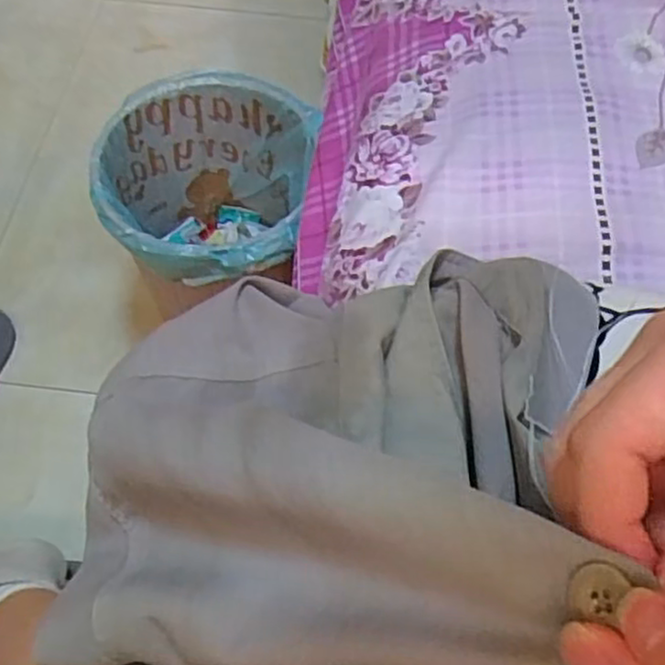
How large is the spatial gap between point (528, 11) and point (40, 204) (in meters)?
0.720

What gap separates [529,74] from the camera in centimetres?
58.6

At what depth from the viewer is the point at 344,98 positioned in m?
0.684

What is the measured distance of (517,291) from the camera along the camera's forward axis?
13.17 inches

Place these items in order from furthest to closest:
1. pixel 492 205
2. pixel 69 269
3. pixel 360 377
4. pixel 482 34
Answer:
pixel 69 269
pixel 482 34
pixel 492 205
pixel 360 377

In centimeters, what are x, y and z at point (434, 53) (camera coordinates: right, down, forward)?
(8.8, -24.1, 61.3)

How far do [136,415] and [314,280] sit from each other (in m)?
0.340

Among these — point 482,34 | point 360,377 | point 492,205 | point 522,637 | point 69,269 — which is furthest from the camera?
point 69,269

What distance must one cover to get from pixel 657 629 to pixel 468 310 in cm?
20.9

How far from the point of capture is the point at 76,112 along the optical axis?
115.1 cm

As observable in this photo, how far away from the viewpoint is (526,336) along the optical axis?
319mm

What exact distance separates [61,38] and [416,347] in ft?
3.666

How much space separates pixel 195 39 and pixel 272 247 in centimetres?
69.7

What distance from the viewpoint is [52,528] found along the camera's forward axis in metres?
0.850

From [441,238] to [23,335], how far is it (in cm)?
64.5

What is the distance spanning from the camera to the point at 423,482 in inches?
8.07

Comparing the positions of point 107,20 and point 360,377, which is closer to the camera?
point 360,377

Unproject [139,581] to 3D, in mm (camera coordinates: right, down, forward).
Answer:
(-83, 107, 306)

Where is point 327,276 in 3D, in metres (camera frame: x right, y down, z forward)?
(-0.004, -0.044, 0.549)

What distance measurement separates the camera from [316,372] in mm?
323

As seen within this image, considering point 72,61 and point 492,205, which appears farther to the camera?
point 72,61

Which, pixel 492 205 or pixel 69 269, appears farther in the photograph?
pixel 69 269

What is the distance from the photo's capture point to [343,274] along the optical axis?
20.98 inches
